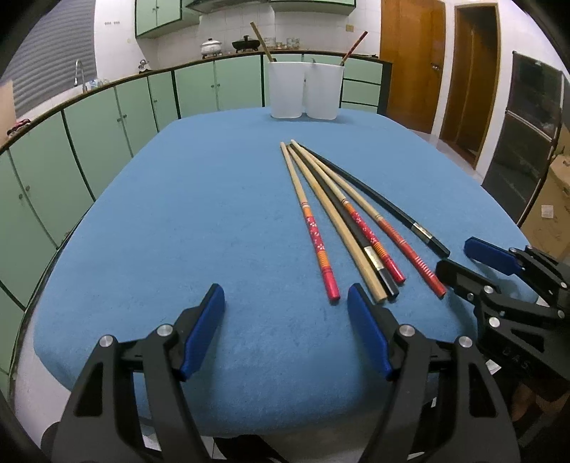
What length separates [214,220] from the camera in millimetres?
175

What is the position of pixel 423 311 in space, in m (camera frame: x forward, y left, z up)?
(0.114, -0.088, -0.050)

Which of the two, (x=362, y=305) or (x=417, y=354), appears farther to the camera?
(x=362, y=305)

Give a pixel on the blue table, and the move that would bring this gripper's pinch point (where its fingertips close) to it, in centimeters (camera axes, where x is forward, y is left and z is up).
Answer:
[178, 214], offset (5.3, 9.9, 5.2)

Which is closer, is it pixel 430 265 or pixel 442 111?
pixel 430 265

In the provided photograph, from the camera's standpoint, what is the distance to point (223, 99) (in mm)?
1819

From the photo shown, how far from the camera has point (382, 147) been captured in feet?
1.000

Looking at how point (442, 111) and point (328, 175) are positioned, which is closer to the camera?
point (328, 175)

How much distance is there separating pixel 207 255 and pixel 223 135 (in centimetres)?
26.8

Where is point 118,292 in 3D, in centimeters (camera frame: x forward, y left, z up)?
(12.1, 12.3, -4.3)

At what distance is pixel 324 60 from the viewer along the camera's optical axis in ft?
4.887

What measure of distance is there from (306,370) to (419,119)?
3.137 meters

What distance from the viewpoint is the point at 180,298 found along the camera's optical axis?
4.84 inches

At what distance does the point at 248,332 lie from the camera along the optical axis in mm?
110

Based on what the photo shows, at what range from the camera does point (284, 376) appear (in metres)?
0.093

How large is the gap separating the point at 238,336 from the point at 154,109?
215.8cm

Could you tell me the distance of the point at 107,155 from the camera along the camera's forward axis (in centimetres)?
106.1

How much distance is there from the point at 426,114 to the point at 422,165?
2.864m
